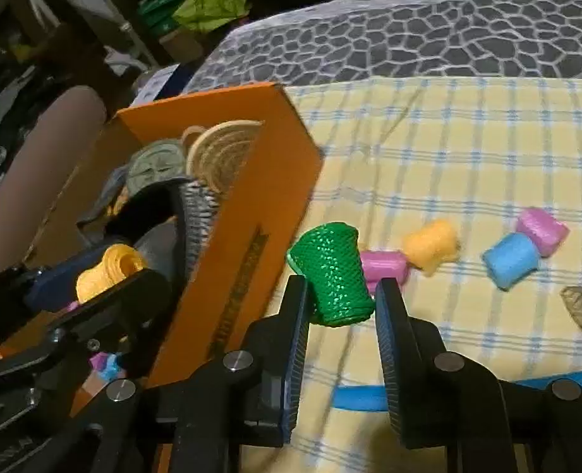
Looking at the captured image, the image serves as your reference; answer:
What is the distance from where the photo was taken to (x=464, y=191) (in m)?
0.260

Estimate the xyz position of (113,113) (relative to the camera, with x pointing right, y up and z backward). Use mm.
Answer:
(-472, 303, -907)

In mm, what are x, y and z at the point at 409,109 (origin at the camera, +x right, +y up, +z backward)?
(105, 112, -322)

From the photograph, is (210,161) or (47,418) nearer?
(47,418)

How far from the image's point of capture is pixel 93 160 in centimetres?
38.2

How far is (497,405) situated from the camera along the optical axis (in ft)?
0.209

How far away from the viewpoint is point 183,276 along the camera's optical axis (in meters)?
0.222

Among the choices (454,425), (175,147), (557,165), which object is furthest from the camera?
(175,147)

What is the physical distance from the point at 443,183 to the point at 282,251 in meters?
0.132

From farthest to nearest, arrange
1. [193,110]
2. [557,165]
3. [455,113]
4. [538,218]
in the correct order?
[193,110] → [455,113] → [557,165] → [538,218]

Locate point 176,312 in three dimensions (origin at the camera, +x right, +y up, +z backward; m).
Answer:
(-0.062, -0.042, -0.202)

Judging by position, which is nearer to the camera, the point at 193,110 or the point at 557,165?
the point at 557,165

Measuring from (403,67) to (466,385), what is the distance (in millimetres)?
359

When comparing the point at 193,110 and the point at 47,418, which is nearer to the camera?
the point at 47,418

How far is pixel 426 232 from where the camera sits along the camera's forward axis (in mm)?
239

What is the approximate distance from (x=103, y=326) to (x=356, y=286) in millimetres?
91

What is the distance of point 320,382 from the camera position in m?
0.240

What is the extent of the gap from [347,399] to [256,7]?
47.88 inches

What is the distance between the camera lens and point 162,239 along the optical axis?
28.4cm

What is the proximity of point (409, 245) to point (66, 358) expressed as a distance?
202 millimetres

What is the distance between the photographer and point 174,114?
35.3 cm

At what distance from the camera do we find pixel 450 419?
0.068 metres

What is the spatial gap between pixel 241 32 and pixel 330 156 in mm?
368
